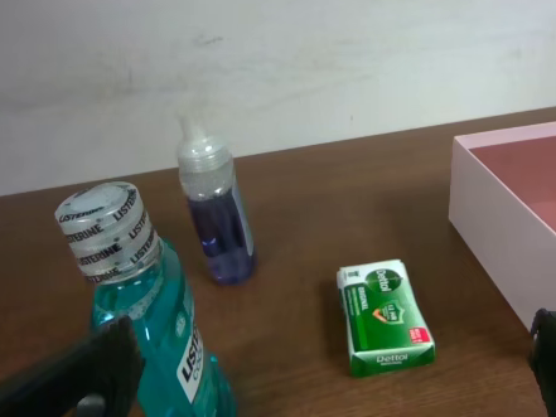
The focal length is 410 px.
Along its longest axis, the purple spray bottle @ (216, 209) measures 14 cm.
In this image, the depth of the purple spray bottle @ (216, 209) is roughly 33 cm.
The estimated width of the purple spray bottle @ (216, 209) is 4 cm.
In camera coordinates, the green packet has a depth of 28 cm.
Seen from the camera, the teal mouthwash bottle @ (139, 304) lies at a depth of 17 cm.
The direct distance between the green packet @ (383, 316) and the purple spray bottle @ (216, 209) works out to 16 cm.
